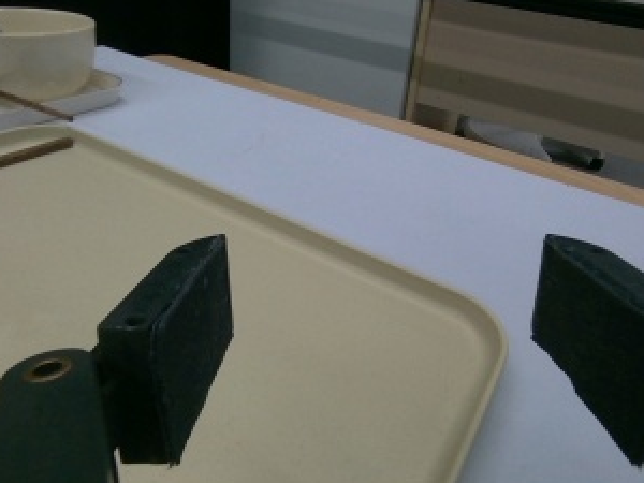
**how far away is point column 522, row 284 from the camera in this shot
Give it in inches.**
10.4

**Which is further off, the bowl at column 20, row 44 or the tray at column 303, row 355?**
bowl

**Give me the range from the camera to point column 340, row 376. Give it in inches.**
7.8

**Camera-to-point column 554, row 265 range (inches)?**
3.6

**What is the distance between the camera and point column 441, row 406 (inches)?**
7.4

**As seen in the photo, which lies farther from the camera: point column 114, row 239 or point column 106, row 312?**
point column 114, row 239

**Need depth of point column 580, row 413 from the camera. Give it in inches.**
7.6

**How far apart, point to point, are the tray at column 303, row 355 and the bowl at column 20, row 44 (inches)?**
14.2

